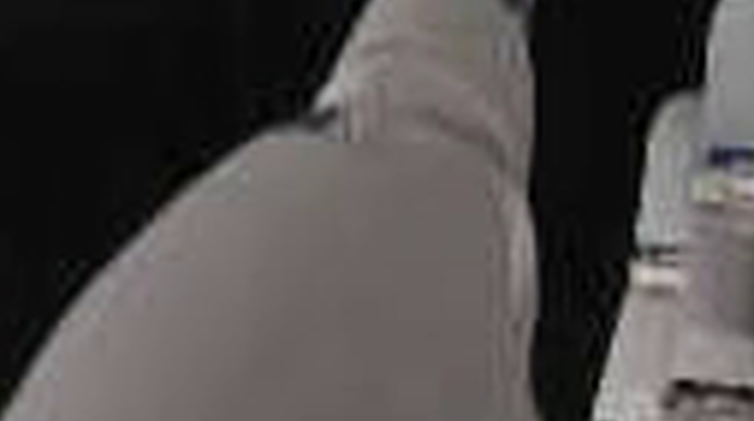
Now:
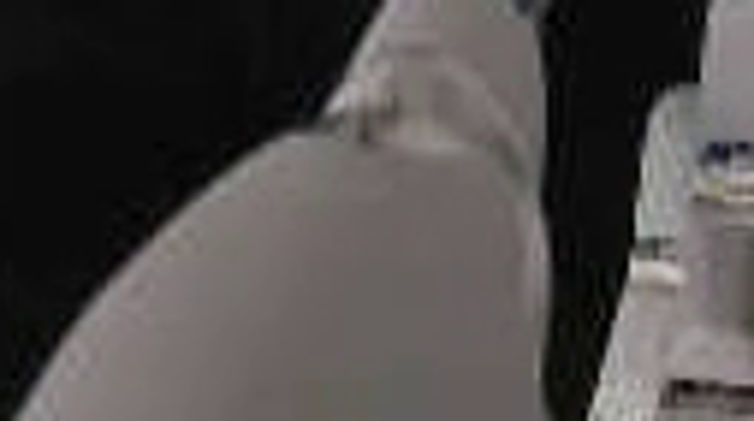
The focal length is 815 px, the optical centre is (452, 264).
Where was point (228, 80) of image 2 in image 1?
[212, 58]
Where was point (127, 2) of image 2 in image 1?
out of view
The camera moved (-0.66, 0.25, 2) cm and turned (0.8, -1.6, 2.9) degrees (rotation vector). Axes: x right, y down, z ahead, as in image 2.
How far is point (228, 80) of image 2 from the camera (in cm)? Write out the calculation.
In image 1: (212, 58)
Lens distortion: too large to triangulate
Depth ≈ 72.1 cm
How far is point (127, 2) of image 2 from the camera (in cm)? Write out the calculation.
In image 1: out of view, so can't triangulate
Depth ≈ 78.2 cm
